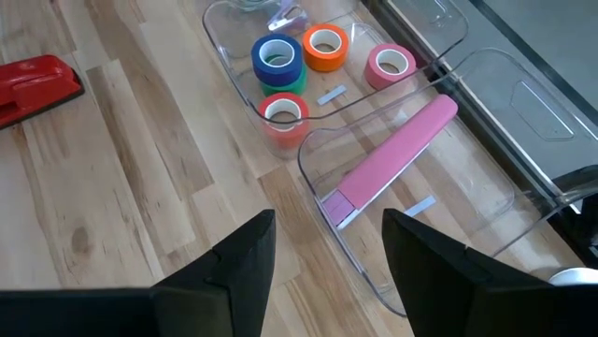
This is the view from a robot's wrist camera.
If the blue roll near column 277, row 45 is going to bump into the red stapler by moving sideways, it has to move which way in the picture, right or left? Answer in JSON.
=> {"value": "left"}
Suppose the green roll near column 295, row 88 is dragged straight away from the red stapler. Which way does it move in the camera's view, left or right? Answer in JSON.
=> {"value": "right"}
